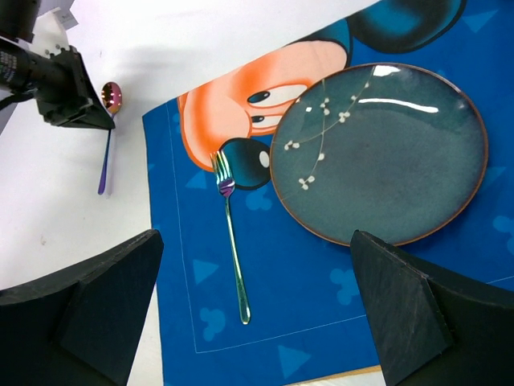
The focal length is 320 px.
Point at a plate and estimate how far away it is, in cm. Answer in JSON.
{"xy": [377, 153], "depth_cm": 34.2}
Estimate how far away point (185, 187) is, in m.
0.43
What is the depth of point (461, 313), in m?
0.07
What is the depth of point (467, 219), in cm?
29.2
